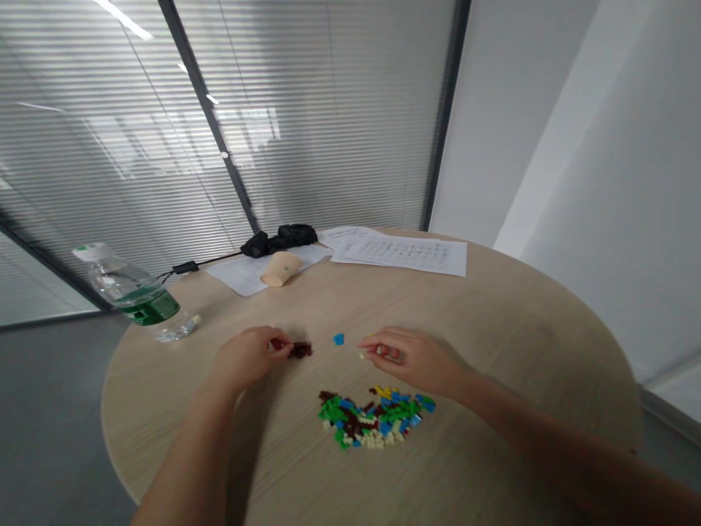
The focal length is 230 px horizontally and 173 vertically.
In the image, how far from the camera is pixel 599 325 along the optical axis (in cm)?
39.1

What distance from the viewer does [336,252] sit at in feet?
2.153

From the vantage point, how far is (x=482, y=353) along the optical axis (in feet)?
1.136

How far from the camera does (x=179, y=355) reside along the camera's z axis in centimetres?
35.2

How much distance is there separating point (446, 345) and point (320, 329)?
0.200 metres

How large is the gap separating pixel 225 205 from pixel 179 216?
696 mm

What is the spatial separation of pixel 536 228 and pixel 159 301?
1316 mm

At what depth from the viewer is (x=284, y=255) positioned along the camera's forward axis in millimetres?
539

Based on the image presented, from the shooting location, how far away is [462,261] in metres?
0.590

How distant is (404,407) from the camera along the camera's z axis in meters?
0.271

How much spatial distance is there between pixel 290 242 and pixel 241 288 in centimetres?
23.3

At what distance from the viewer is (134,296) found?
0.319 metres

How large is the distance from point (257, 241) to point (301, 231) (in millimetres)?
130

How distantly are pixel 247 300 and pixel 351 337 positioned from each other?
0.244 meters

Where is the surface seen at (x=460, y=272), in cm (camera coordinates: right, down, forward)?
(24.8, 2.9, 54.3)

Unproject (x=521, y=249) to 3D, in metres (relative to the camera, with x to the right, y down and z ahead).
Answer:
(0.762, -0.082, 1.086)

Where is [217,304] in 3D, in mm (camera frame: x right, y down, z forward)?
(-275, 115, 468)

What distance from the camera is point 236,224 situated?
319.1cm
